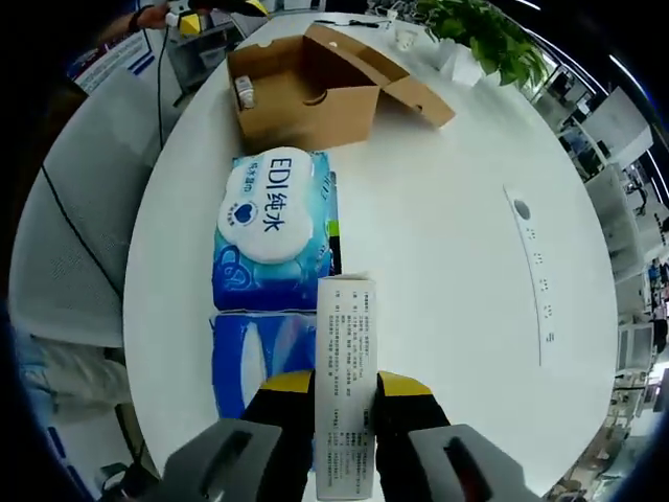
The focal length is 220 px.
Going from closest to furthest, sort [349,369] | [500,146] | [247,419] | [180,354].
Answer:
[247,419]
[349,369]
[180,354]
[500,146]

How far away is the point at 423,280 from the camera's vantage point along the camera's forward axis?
0.713ft

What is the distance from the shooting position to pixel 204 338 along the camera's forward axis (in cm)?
17.8

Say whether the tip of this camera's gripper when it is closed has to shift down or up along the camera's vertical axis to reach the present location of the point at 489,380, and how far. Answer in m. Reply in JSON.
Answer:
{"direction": "down", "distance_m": 0.075}

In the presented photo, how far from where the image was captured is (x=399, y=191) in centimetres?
24.3

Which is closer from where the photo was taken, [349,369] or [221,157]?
[349,369]

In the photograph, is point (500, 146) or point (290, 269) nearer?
point (290, 269)

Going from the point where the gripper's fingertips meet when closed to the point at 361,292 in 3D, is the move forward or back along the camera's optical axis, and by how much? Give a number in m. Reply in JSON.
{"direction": "back", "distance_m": 0.026}

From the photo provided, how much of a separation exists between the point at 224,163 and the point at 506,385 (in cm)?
46.1

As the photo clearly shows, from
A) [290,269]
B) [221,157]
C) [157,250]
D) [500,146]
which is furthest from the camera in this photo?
[500,146]

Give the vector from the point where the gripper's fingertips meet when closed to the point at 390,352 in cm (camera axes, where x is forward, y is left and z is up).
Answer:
(6.8, -3.1, -2.3)

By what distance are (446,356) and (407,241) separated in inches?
5.08

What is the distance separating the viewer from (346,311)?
3.88 inches

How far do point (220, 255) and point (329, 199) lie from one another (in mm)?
112

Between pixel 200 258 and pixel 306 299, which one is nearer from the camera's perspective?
pixel 306 299

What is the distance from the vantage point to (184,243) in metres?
0.200

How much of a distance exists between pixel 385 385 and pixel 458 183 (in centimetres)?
28.1

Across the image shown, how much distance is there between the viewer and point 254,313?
0.146m

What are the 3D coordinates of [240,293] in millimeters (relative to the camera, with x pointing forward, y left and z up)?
(146, 75, -17)

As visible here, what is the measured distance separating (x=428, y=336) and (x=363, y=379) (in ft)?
0.468

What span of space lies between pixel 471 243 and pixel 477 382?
16.6 centimetres

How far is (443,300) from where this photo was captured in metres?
0.214

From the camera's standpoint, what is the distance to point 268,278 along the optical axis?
0.146 meters

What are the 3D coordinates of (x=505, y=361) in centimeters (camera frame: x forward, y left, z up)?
(20.3, -19.8, -11.3)

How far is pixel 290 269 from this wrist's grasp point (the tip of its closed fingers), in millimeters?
76

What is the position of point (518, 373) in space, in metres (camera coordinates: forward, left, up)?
(0.199, -0.229, -0.138)

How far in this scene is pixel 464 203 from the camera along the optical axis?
0.826 ft
